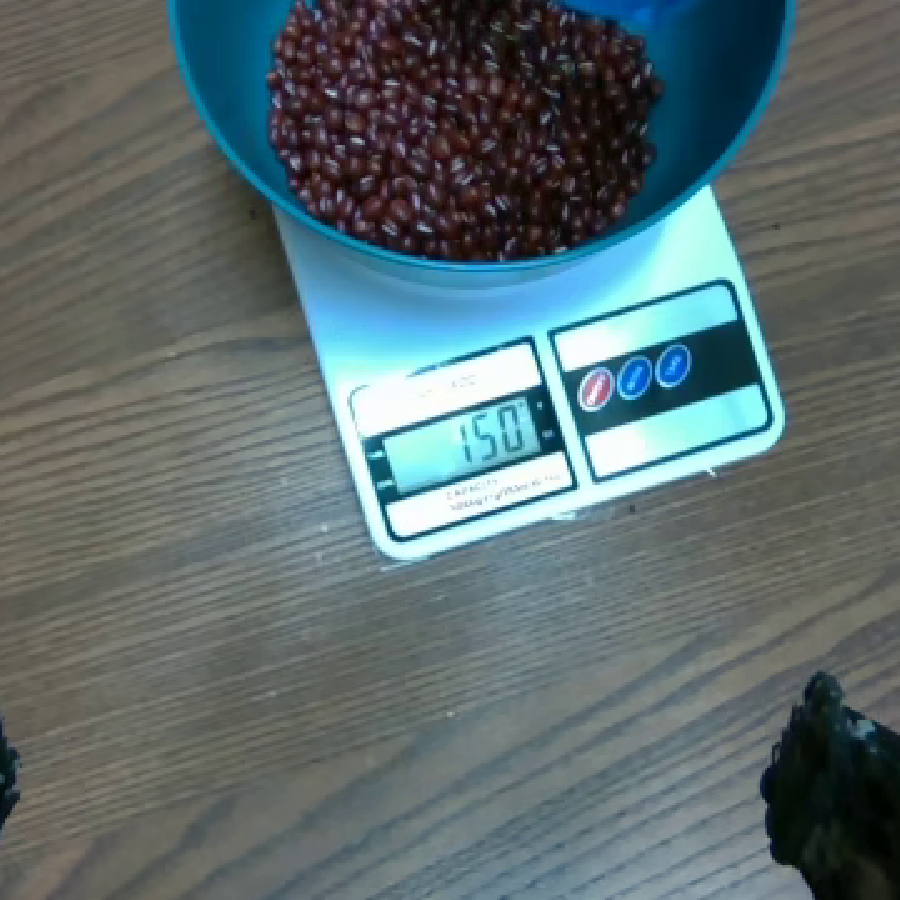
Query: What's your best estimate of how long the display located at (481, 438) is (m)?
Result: 0.051
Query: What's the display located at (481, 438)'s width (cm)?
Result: 2.1
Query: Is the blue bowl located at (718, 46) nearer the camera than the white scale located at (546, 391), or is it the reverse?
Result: blue bowl
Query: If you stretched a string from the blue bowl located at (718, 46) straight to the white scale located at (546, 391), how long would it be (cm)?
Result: 11.7
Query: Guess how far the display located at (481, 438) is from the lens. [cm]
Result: 28.3
